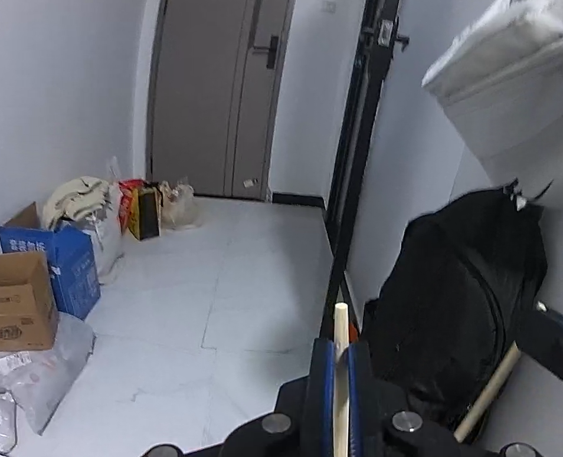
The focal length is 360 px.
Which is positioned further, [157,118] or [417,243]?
[157,118]

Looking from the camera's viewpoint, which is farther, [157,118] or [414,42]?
[157,118]

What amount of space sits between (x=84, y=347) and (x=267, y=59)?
1.869m

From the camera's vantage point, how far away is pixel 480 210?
1.329 ft

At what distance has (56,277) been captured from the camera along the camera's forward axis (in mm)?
1013

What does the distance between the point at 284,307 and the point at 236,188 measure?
4.117 feet

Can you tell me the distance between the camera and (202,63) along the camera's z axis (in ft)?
6.943

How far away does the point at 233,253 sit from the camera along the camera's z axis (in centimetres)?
176.6

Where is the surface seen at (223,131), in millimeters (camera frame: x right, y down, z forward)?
(-390, -635, 2302)

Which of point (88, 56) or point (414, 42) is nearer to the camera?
point (414, 42)

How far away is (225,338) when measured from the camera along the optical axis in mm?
1208

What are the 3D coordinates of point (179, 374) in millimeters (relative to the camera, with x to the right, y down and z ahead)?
(-329, 437, 1029)

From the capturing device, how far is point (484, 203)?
16.19 inches

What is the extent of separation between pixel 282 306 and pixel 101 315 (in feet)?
2.345

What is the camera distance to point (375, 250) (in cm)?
118.2

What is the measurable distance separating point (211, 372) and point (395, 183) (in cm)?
80.5

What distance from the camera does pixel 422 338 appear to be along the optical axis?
403 mm
